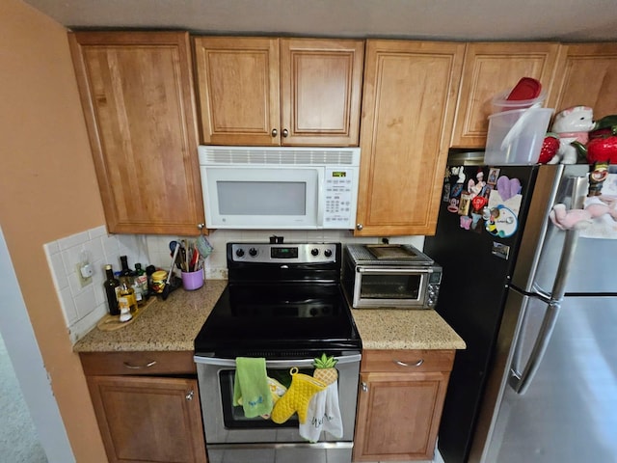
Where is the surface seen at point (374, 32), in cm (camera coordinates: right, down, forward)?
(30, -91, 107)

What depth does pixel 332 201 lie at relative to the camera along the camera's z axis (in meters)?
1.23

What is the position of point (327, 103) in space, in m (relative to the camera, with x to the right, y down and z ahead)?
(0.09, -0.62, 1.14)

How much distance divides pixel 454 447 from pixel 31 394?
1988 millimetres

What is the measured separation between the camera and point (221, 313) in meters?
1.26

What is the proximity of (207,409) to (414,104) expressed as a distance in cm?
176

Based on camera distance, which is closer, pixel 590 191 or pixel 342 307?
pixel 590 191

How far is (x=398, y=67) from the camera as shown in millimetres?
1102

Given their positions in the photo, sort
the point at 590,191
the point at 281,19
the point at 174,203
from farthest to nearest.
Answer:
the point at 174,203 → the point at 281,19 → the point at 590,191

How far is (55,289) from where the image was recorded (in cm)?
96

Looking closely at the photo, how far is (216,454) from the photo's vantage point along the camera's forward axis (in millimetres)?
1178

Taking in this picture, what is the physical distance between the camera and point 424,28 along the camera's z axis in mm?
1033

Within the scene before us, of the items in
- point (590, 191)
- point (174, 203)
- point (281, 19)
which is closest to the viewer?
point (590, 191)

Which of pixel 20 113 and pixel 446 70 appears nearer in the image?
pixel 20 113

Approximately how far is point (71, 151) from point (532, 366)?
216cm

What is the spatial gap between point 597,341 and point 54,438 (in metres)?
2.28

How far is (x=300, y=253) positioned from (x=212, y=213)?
584mm

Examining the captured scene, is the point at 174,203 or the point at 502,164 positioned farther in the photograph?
the point at 174,203

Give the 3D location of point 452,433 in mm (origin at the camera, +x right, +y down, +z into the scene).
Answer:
(790, 1107, 1282)

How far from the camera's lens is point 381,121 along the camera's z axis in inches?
45.6

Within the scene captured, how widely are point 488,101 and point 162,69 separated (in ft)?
5.10

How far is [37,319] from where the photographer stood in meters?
0.88

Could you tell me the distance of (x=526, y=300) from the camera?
922 millimetres
